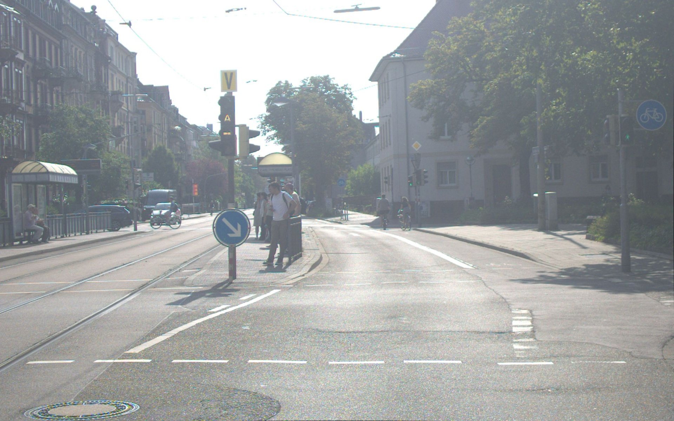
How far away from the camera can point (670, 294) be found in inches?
691

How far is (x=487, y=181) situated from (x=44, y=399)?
6738 centimetres

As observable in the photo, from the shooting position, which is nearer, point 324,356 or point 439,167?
point 324,356

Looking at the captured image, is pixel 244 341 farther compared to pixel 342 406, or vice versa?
pixel 244 341

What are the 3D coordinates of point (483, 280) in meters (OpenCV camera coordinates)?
(2.69, 1.32, 21.70)

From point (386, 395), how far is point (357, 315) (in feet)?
21.1

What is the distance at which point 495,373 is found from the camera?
1024 centimetres

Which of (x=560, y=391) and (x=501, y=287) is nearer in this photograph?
(x=560, y=391)

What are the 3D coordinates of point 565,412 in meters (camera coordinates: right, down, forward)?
(1.63, 1.45, 8.52)

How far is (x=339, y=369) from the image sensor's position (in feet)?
34.1

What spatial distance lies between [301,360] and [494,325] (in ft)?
12.1

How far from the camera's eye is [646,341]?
12.4 m

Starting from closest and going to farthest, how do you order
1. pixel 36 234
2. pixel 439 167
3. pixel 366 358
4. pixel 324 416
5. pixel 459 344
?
1. pixel 324 416
2. pixel 366 358
3. pixel 459 344
4. pixel 36 234
5. pixel 439 167

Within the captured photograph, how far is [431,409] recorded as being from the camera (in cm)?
848

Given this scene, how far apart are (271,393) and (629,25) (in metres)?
24.9

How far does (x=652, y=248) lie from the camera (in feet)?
92.7

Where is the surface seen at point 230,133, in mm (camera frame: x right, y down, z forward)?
(-1859, -1287, 21472)

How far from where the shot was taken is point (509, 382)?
985cm

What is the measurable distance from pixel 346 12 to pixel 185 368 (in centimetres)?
3404

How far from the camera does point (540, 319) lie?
14.6 m

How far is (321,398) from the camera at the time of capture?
29.1 ft

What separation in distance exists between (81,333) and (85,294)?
5900 mm

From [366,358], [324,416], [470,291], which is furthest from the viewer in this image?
[470,291]
